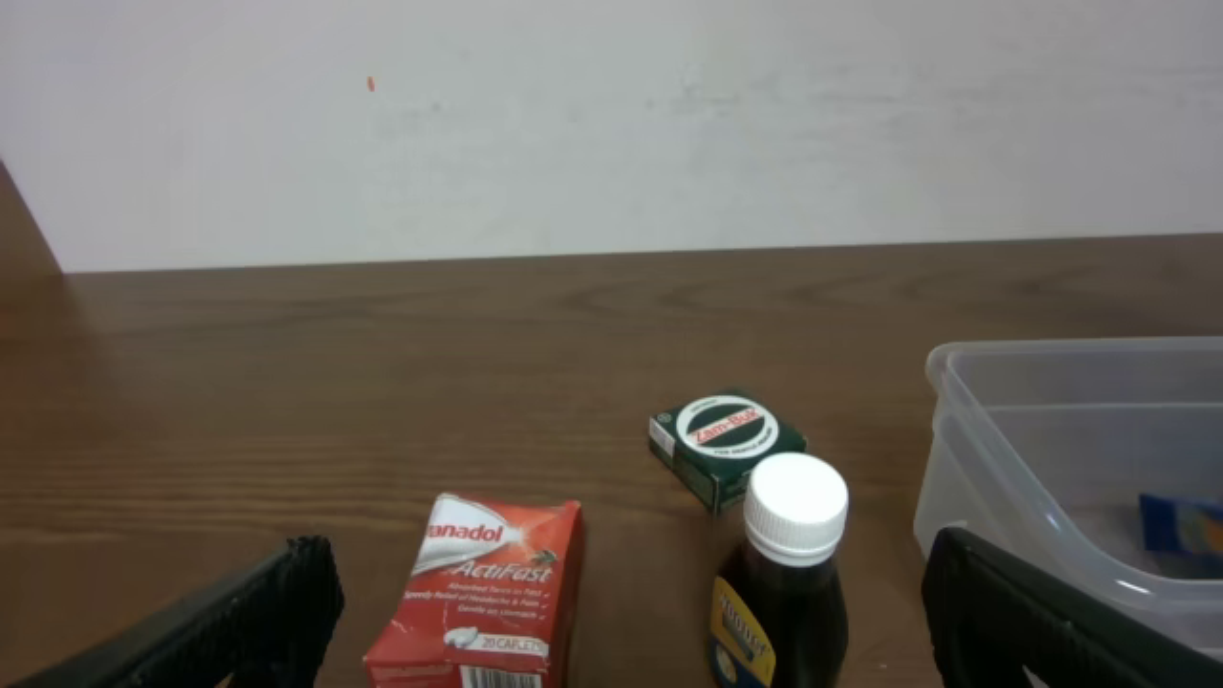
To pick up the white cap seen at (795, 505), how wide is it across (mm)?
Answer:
approx. 28mm
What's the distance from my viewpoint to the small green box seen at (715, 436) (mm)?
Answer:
approx. 341mm
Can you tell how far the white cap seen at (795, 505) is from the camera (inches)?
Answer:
approx. 7in
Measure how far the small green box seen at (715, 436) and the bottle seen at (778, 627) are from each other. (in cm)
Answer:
approx. 15cm
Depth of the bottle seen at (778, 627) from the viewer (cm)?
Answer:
approx. 20cm
